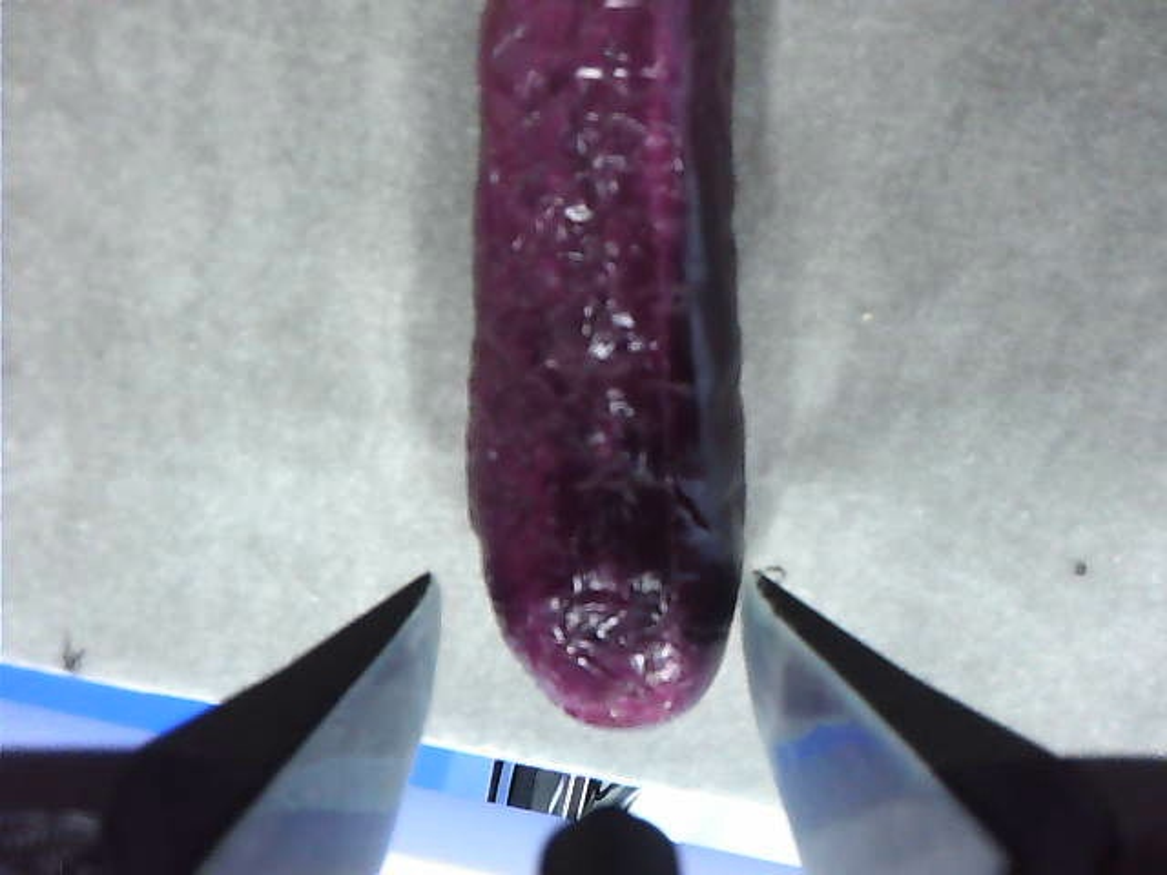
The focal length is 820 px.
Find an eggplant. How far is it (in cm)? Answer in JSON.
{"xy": [602, 365], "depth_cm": 11.2}
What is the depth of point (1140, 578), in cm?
16.0
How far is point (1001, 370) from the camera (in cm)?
14.8
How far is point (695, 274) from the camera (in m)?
0.112
